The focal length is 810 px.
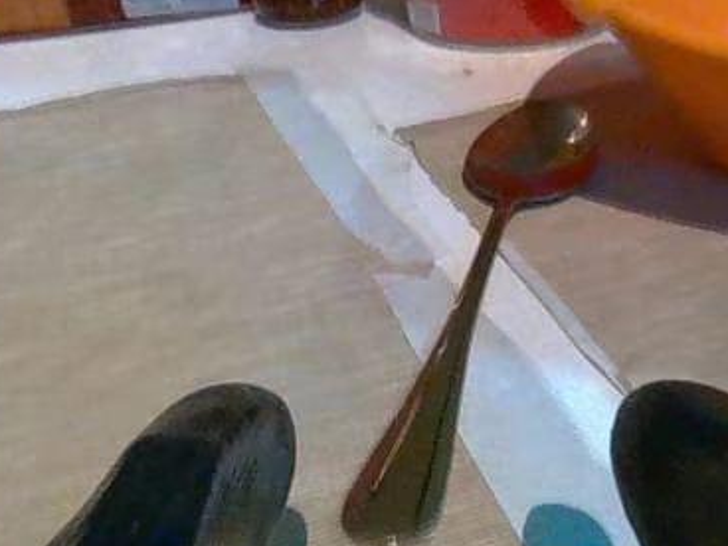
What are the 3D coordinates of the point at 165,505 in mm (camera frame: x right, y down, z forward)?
(-18, 21, 70)

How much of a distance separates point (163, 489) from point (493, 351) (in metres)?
0.13

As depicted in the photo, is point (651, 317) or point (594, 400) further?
point (651, 317)

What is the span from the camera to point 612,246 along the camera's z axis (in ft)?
0.74

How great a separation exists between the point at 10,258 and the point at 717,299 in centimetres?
20.5

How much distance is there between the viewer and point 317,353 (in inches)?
7.73

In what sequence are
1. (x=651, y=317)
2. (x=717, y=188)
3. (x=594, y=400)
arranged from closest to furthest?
(x=594, y=400) < (x=651, y=317) < (x=717, y=188)

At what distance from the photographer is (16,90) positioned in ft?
1.32

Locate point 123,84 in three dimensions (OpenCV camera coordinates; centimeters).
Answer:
(-11.5, -8.9, 39.7)

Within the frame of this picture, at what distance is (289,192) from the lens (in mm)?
272

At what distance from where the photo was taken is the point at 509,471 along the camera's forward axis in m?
0.16

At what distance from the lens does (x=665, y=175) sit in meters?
0.26

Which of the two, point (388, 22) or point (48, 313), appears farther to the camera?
point (388, 22)

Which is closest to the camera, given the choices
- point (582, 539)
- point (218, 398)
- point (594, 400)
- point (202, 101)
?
point (218, 398)

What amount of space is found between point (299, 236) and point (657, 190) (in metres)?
0.11

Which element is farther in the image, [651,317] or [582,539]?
[651,317]

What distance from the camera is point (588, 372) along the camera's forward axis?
0.18 metres

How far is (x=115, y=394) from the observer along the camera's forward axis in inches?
7.47

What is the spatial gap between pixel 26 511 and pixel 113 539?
108mm

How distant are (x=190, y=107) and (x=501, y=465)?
0.24 m

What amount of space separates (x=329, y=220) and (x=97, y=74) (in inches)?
8.54

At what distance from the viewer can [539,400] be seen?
175 millimetres

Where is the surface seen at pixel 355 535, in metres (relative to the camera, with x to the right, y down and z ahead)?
(-0.002, 0.050, 0.147)
